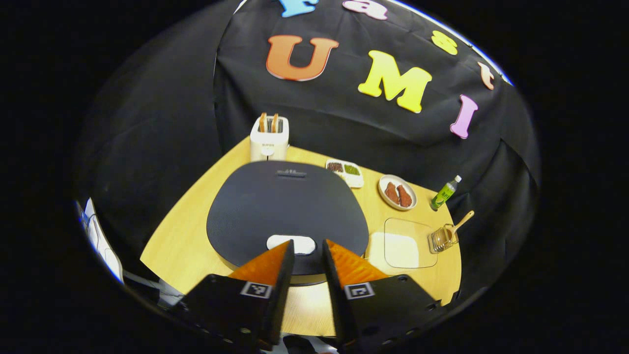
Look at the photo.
Depth estimate for the spot at <389, 96>, please.
A. 26.6 centimetres B. 12.8 centimetres C. 55.1 centimetres D. 6.2 centimetres
Answer: C
Is the camera closer to the spot at <423, 176> than to the spot at <186, 152>?
A. Yes B. No
Answer: B
Give me the range from the camera to the spot at <347, 176>.
A. 57.9 centimetres B. 27.2 centimetres C. 123.3 centimetres
Answer: A
What's the range from the camera to the spot at <387, 117>?
A. 17.6 centimetres B. 33.0 centimetres C. 62.0 centimetres D. 9.4 centimetres
Answer: C
How far is the spot at <197, 178> from where the picture was taken?
A. 40.7 centimetres B. 73.1 centimetres
Answer: B
What's the z-distance of the spot at <417, 131> from the camera?
A. 251.3 centimetres B. 62.3 centimetres C. 157.9 centimetres D. 99.2 centimetres
Answer: B
I'm wondering how far the spot at <387, 117> is from the spot at <347, 176>.
A. 38.3 centimetres B. 21.3 centimetres
Answer: A
